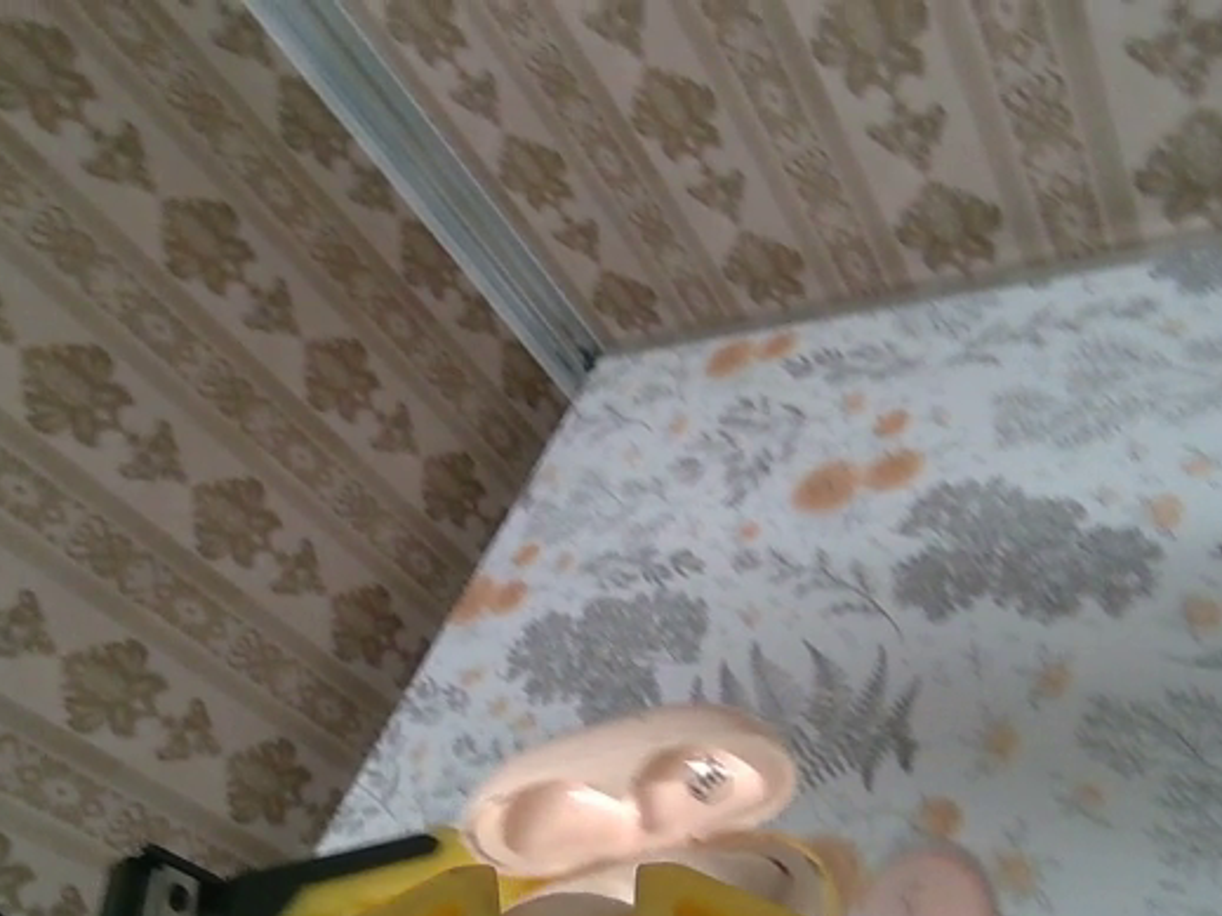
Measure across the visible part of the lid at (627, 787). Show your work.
Physical size ≈ 5.3 cm
Edges: (462, 831), (785, 746)
Size in pixels = sqrt((785 - 462)^2 + (831 - 746)^2) = 334 px
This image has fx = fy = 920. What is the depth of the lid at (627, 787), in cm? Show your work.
Distance from the camera = focal length * physical size / size in pixels = 920 * 5.3 / 334 = 14.6 cm
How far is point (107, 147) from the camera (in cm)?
59.7
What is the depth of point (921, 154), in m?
0.56
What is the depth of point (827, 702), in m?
0.46
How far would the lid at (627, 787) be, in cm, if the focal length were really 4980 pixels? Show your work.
Distance from the camera = focal length * physical size / size in pixels = 4980 * 5.3 / 334 = 79.0 cm
